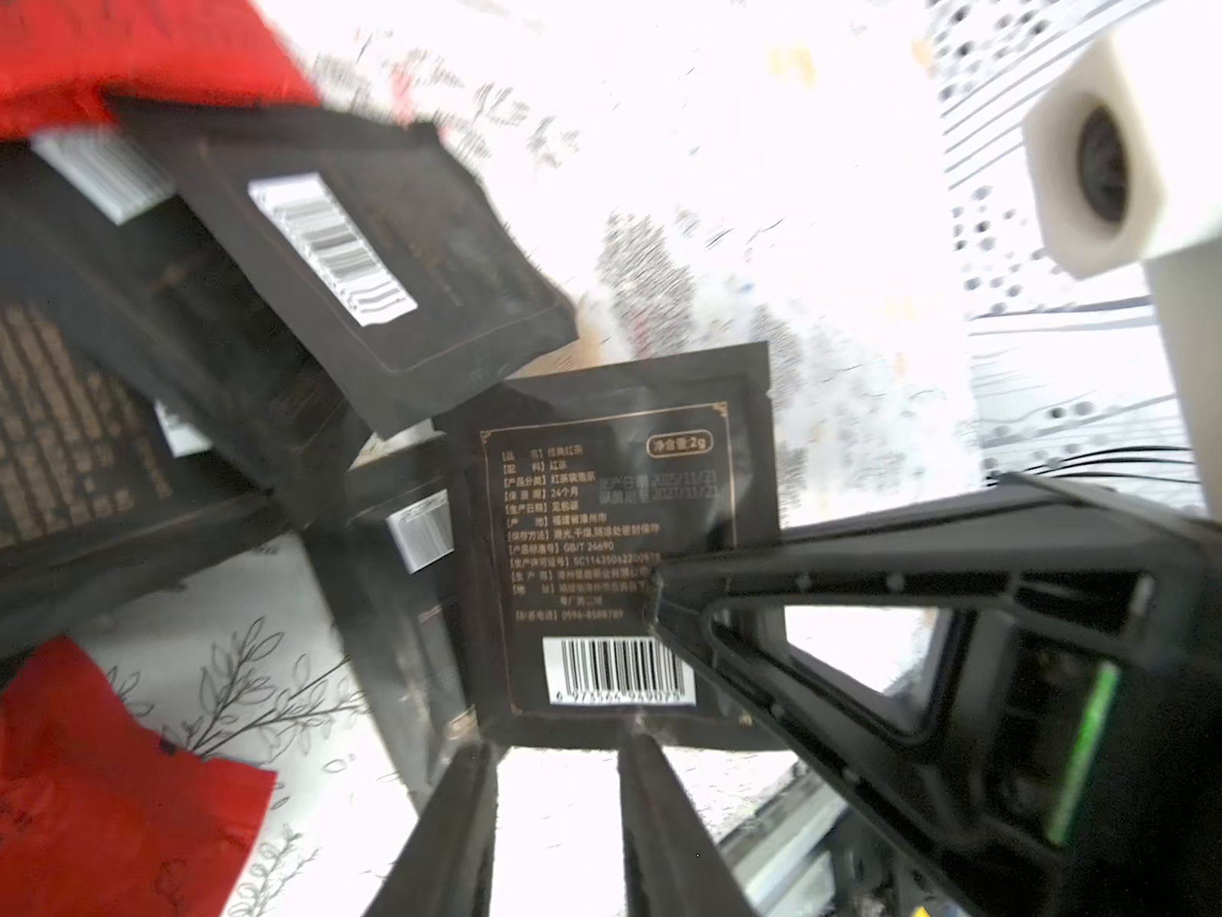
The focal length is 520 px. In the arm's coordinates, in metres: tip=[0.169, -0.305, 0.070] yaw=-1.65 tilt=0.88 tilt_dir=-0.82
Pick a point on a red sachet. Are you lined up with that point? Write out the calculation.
Red sachet: pixel (71, 820)
Spot straight below the gripper: (414, 692)
Gap right in the image: about -0.067 m
Gap up in the image: about -0.005 m
Image right, in the arm's axes = (cos(yaw), sin(yaw)) = (cos(-1.65), sin(-1.65)) = (-0.079, -0.997)
Image up, in the arm's axes = (-sin(yaw), cos(yaw)) = (0.997, -0.079)
Move = gap right * image right + gap up * image up = -0.067 * (-0.079, -0.997) + (-0.005) * (0.997, -0.079) = (0.000, 0.067) m
New position = tip + move = (0.169, -0.305) + (0.000, 0.067) = (0.169, -0.238) m
Distance to move = sqrt(0.000^2 + 0.067^2) = 0.067 m
Lined up (within 0.02 m)? 0.067 >= 0.02, so no
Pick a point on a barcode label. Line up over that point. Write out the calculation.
Barcode label: pixel (297, 203)
Spot straight below the gripper: (414, 692)
Gap right in the image: about -0.040 m
Gap up in the image: about 0.104 m
Image right, in the arm's axes = (cos(yaw), sin(yaw)) = (cos(-1.65), sin(-1.65)) = (-0.079, -0.997)
Image up, in the arm's axes = (-sin(yaw), cos(yaw)) = (0.997, -0.079)
Move = gap right * image right + gap up * image up = -0.040 * (-0.079, -0.997) + 0.104 * (0.997, -0.079) = (0.107, 0.032) m
New position = tip + move = (0.169, -0.305) + (0.107, 0.032) = (0.276, -0.273) m
Distance to move = sqrt(0.107^2 + 0.032^2) = 0.112 m
Lined up already (within 0.02 m)? 0.112 >= 0.02, so no
